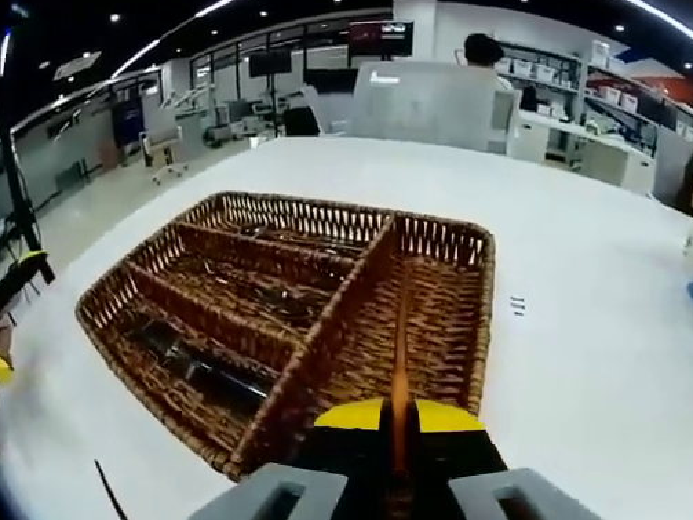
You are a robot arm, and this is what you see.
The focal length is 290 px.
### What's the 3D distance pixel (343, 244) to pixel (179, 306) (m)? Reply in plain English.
Going straight from pixel (343, 244) to pixel (179, 306) covers 0.175 metres.

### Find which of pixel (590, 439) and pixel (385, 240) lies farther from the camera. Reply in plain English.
Comparing pixel (590, 439) with pixel (385, 240), the object at greater depth is pixel (385, 240).

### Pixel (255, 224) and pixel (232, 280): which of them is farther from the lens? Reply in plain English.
Of pixel (255, 224) and pixel (232, 280), the one sitting further away is pixel (255, 224).

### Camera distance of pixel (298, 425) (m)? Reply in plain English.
The distance from the camera to pixel (298, 425) is 0.155 metres.

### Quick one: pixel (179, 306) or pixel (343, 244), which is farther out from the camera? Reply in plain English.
Of the two, pixel (343, 244) and pixel (179, 306), the farther is pixel (343, 244).

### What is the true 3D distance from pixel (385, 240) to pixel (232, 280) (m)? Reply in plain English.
A string stretched from pixel (385, 240) to pixel (232, 280) would measure 0.157 metres.

